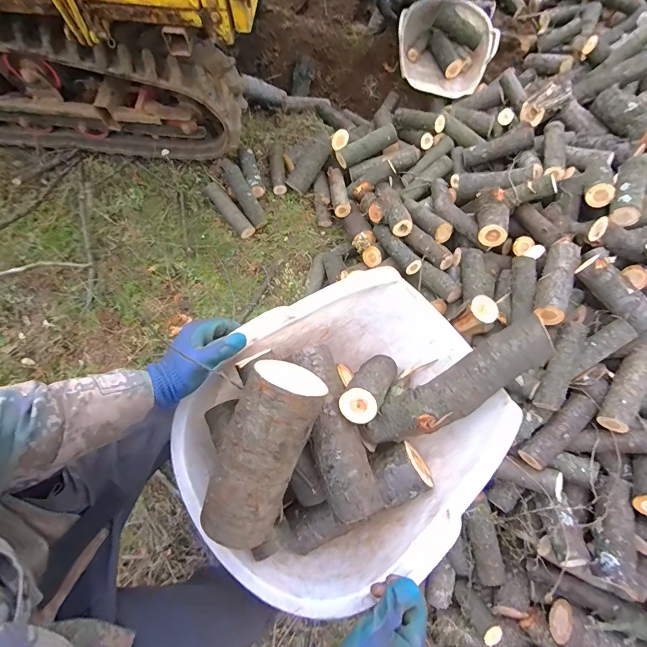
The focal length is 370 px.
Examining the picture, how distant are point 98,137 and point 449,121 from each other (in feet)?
4.38

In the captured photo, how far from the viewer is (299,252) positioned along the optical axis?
1.41 metres

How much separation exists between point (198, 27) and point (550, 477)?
1459 millimetres

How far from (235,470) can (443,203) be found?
1.12 meters

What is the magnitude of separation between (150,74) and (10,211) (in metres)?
0.72

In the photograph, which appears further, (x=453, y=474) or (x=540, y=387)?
(x=540, y=387)

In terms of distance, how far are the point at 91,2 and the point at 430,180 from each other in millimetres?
1113

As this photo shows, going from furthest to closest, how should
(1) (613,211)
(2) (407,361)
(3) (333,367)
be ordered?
1. (1) (613,211)
2. (2) (407,361)
3. (3) (333,367)

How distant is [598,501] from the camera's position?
879 mm

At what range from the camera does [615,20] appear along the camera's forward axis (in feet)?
5.93

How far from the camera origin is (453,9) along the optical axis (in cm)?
162.1

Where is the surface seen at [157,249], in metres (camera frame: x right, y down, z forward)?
(-0.622, -0.277, 1.372)

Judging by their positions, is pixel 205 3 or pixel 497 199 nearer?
pixel 205 3

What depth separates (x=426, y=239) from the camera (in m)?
1.21

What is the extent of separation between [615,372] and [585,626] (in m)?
0.63

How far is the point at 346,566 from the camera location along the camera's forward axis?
20.92 inches

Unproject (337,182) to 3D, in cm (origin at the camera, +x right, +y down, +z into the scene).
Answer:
(5.6, -54.6, 142.0)

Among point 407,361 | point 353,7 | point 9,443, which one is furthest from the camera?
point 353,7

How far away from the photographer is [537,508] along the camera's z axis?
0.94 m

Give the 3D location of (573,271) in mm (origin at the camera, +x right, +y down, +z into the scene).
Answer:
(661, -137, 970)

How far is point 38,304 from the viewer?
1.24m

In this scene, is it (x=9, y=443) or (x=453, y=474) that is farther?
(x=453, y=474)

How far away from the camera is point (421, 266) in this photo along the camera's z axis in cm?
118.0
